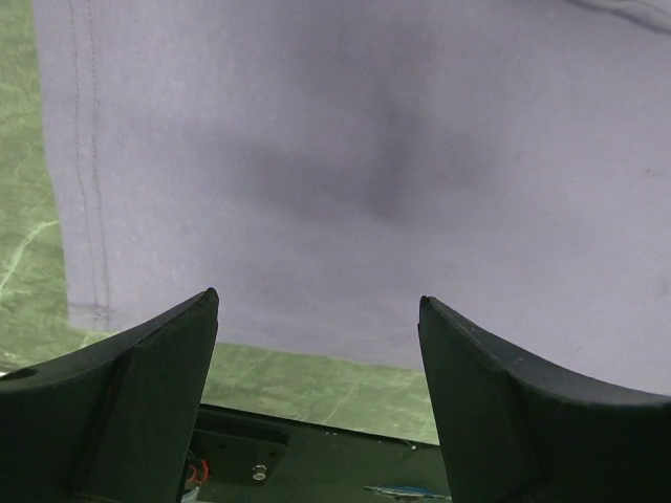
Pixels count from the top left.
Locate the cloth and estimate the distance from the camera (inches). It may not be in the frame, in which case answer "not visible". x=346, y=157, 7.7 in
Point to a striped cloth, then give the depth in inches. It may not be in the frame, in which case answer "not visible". not visible
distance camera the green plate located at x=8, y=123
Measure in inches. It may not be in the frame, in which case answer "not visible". not visible
